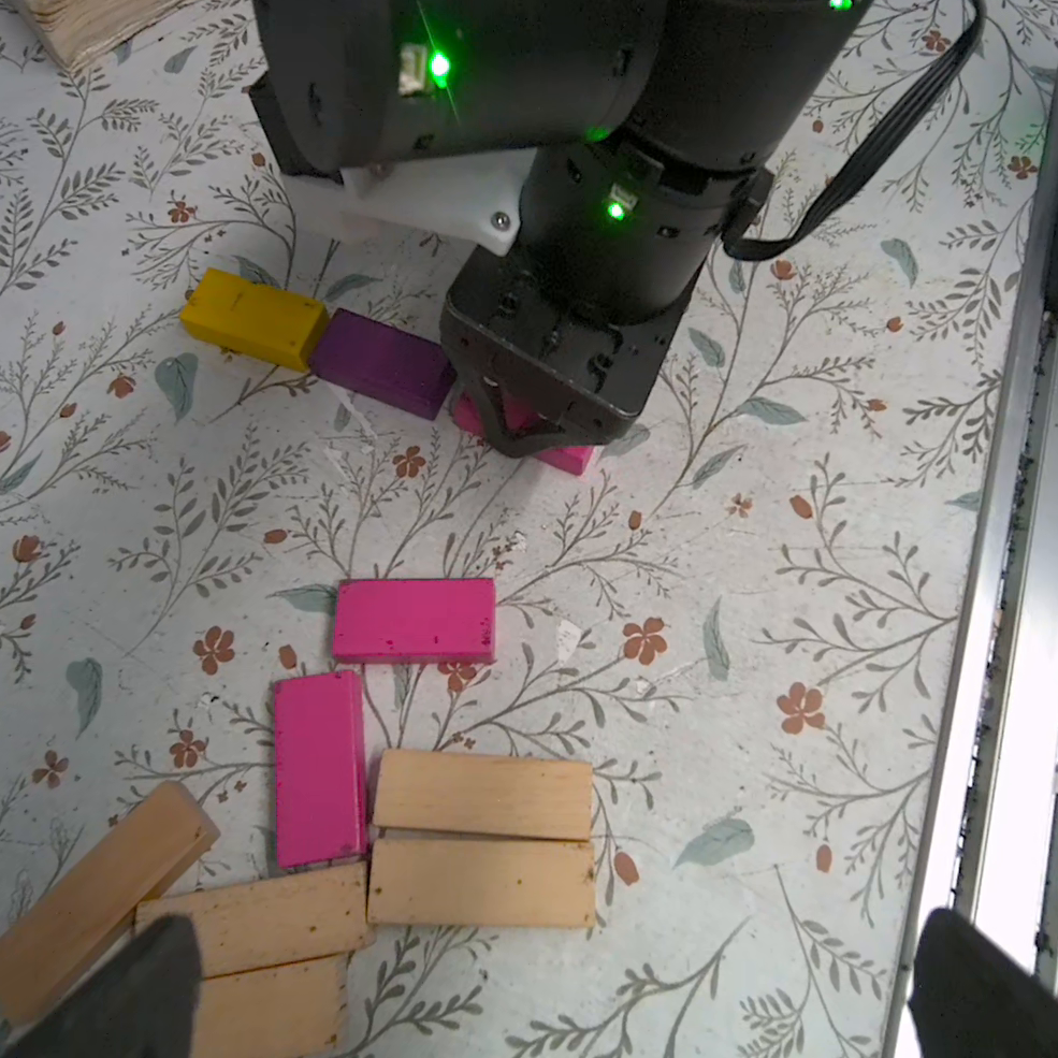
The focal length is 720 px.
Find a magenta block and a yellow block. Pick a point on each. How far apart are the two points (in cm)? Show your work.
Magenta block: at (395, 618), depth ≈ 27.3 cm
Yellow block: at (266, 322), depth ≈ 32.0 cm
Difference across the image ≈ 13.5 cm
Depth difference = 32.0 − 27.3 = 4.7 cm
Distance = √(difference across the image² + depth difference²) = √(13.5² + 4.7²) = 14.3 cm
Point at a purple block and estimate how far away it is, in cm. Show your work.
Position in the image: (374, 359)
Edge pixels: (322, 339), (449, 388)
Size in the image = √((449 − 322)² + (388 − 339)²) = 136 px
Actual size ≈ 6.1 cm
Depth = focal length × actual size ÷ size in the image = 720 × 6.1 ÷ 136 = 32.3 cm
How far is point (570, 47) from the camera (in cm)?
12.0
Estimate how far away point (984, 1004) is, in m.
0.079
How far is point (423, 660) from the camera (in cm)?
27.4
